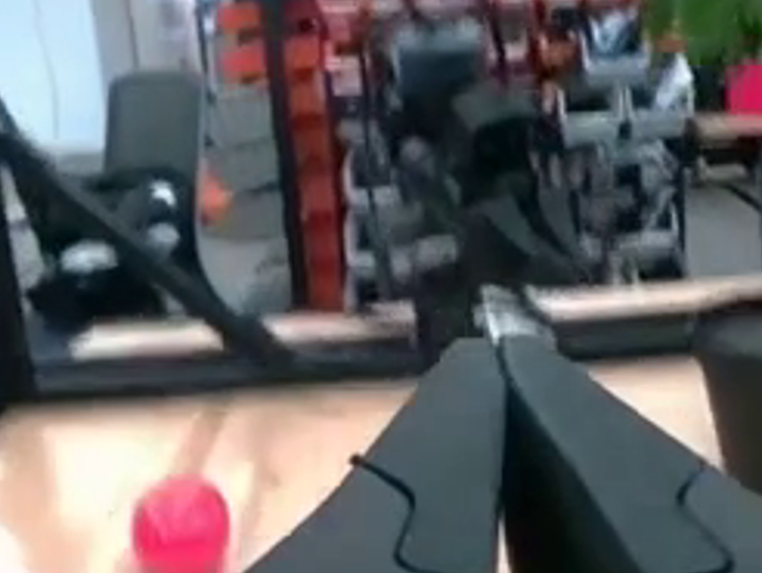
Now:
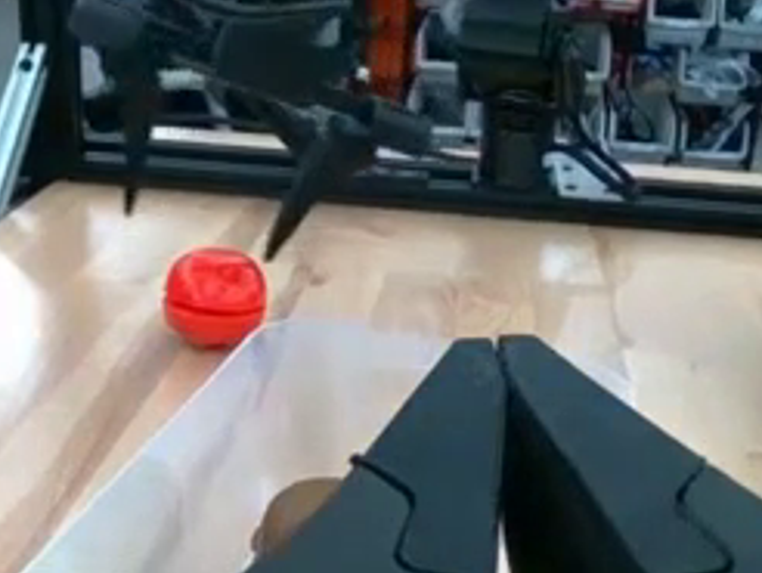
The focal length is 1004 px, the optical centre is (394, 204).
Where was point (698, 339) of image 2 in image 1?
hidden
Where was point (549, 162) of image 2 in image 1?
[482, 315]
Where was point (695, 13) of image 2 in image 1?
[605, 106]
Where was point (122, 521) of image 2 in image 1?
out of view
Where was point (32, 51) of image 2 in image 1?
out of view
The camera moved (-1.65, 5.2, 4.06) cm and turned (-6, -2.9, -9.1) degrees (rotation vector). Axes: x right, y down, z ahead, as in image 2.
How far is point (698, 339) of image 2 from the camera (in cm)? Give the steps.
In image 1: hidden, so can't triangulate
Depth by eye: about 57.0 cm
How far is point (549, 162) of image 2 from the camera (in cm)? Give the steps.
In image 1: (482, 315)
Lens distortion: small
Without the rotation = (482, 315) rotated by (6, 2.9, 9.1) degrees = (522, 227)
Parallax in y = 227 - 162 = 65 px
Pixels from centre = 227 - 204 = 23 px
Depth = (focal length * move down - pixels from centre * move ahead) / parallax = (1004 * 5.2 - 23 * 4.06) / 65 = (5220.8 - 93.38) / 65 = 5127.42 / 65 = 78.9 cm
